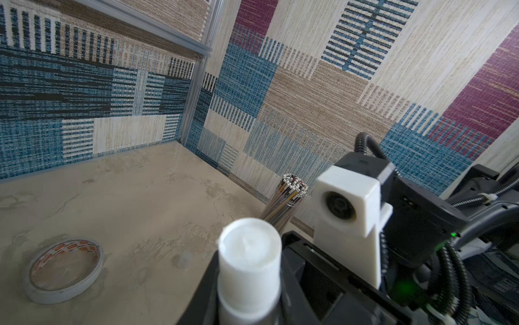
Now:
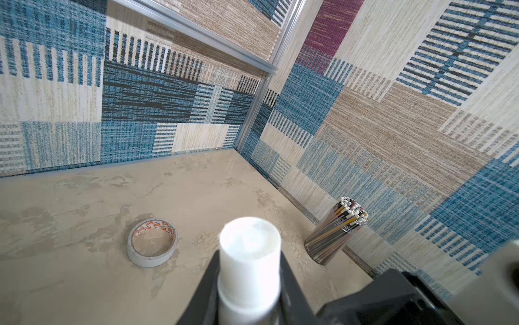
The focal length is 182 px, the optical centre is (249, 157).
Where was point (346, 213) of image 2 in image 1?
[288, 189]
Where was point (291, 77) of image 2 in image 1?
[227, 59]
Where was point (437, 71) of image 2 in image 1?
[352, 48]
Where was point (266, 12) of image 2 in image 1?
out of view
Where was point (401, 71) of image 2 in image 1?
[324, 49]
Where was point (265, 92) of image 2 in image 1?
[203, 76]
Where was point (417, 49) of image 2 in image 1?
[335, 28]
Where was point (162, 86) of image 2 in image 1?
[58, 72]
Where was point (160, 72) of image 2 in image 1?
[51, 53]
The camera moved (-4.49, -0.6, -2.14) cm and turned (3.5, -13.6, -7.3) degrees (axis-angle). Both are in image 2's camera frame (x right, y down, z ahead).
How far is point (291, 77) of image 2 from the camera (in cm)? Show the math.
In image 1: (227, 59)
Lens distortion: small, but non-square pixels can throw off triangulation
Depth ≈ 73.5 cm
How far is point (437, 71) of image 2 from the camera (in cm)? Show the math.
In image 1: (352, 48)
Lens distortion: small, but non-square pixels can throw off triangulation
Depth ≈ 48.1 cm
